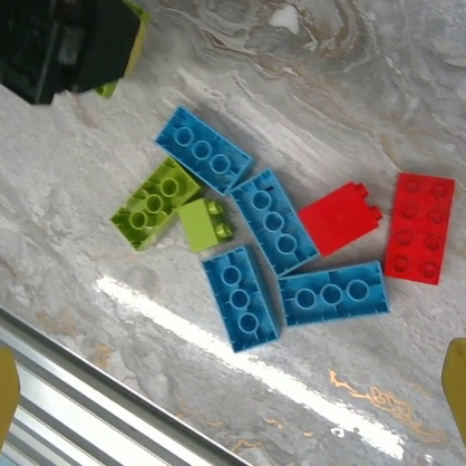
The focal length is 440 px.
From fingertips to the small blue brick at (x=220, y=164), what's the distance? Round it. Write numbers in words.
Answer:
twenty-one centimetres
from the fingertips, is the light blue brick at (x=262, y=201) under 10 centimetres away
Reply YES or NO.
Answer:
NO
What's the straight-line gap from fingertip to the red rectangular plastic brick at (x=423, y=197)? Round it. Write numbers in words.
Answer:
twenty-one centimetres
